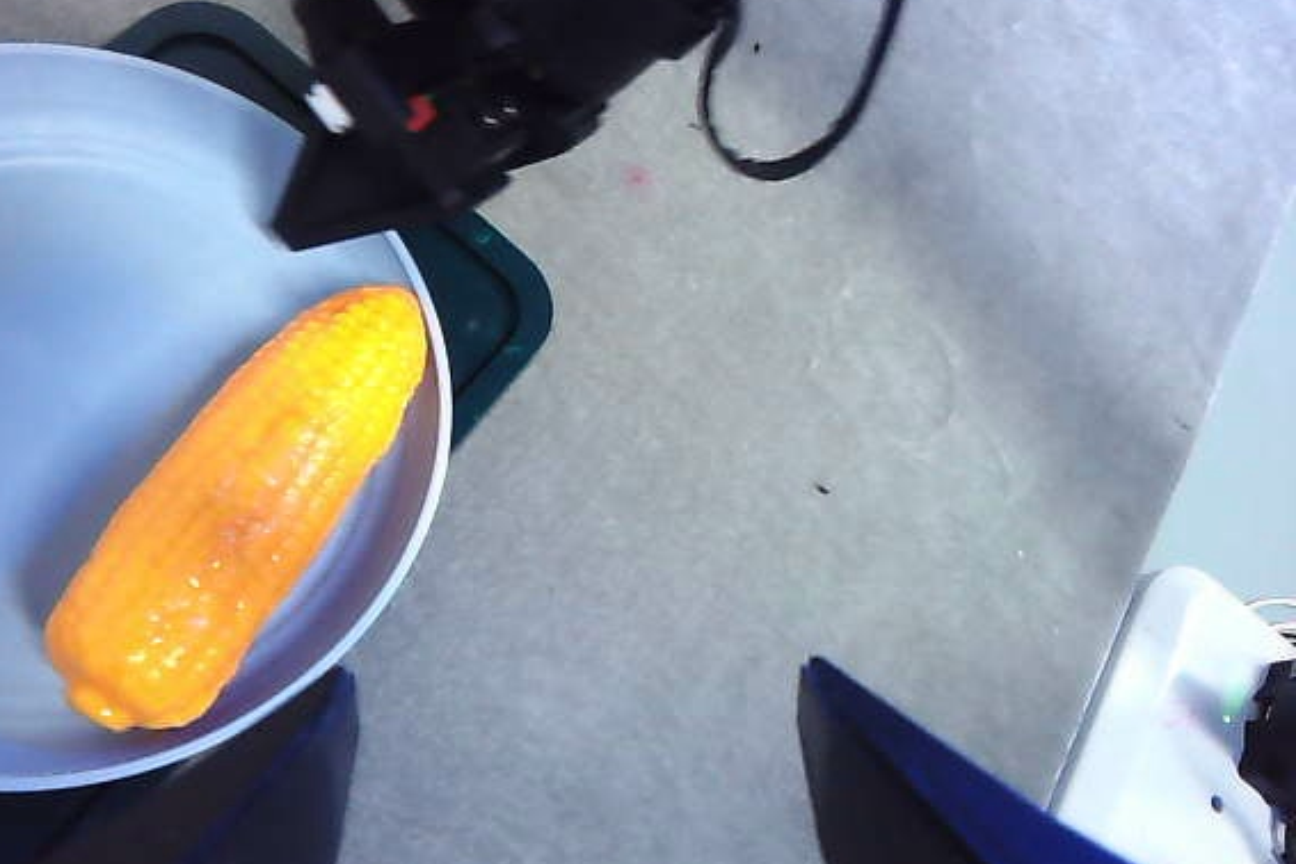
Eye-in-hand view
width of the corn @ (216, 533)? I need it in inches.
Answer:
1.8 in.
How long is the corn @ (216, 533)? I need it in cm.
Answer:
13.6 cm.
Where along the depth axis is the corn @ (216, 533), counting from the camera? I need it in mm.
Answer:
252 mm.
